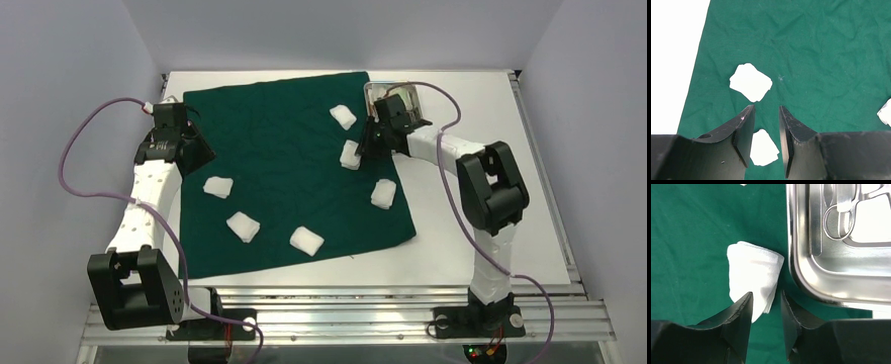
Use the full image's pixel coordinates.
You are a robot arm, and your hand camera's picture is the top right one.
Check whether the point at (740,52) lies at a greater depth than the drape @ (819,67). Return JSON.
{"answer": false}

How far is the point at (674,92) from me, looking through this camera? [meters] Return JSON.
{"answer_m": 0.252}

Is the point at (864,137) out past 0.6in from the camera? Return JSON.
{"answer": true}

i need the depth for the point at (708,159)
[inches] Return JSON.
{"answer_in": 1.9}

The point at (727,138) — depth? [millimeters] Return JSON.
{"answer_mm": 69}

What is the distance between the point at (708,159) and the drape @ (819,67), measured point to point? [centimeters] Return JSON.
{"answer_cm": 29.5}

